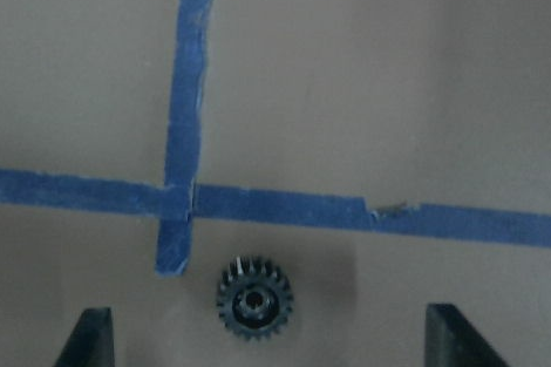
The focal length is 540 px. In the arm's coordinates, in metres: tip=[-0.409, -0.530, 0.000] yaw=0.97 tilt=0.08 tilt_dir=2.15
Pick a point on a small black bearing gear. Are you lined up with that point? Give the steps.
Small black bearing gear: pixel (256, 298)
Where the gripper would land: (265, 319)
Gap right in the image ≈ -0.002 m
Gap up in the image ≈ 0.007 m
Image right, in the arm's axes = (cos(yaw), sin(yaw)) = (cos(0.97), sin(0.97)) = (0.565, 0.825)
Image up, in the arm's axes = (-sin(yaw), cos(yaw)) = (-0.825, 0.565)
Move = gap right * image right + gap up * image up = -0.002 * (0.565, 0.825) + 0.007 * (-0.825, 0.565) = (-0.007, 0.002) m
Goal = tip + move = (-0.409, -0.530) + (-0.007, 0.002) = (-0.416, -0.528) m
Length of the move = sqrt((-0.007)^2 + 0.002^2) = 0.007 m
Lined up (within 0.02 m)? 0.007 < 0.02, so yes
